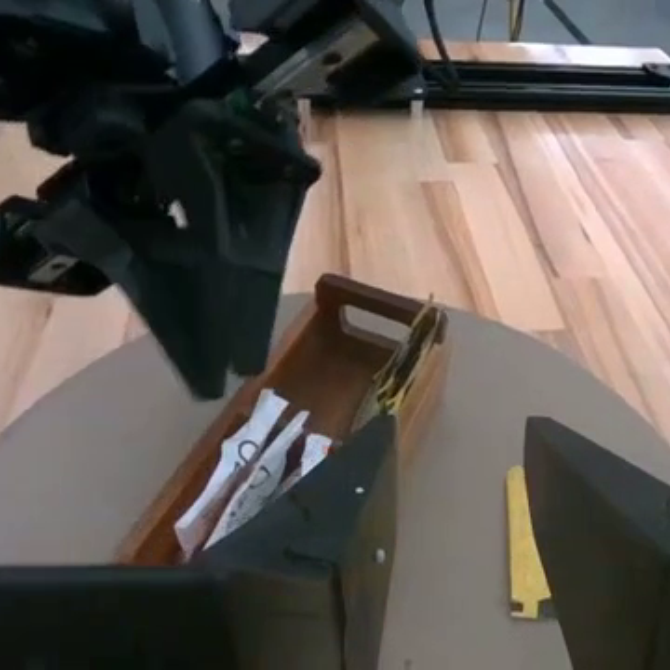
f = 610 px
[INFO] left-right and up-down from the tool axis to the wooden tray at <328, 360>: 5 cm left, then 7 cm down
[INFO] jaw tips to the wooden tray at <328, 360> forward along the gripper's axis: 20 cm
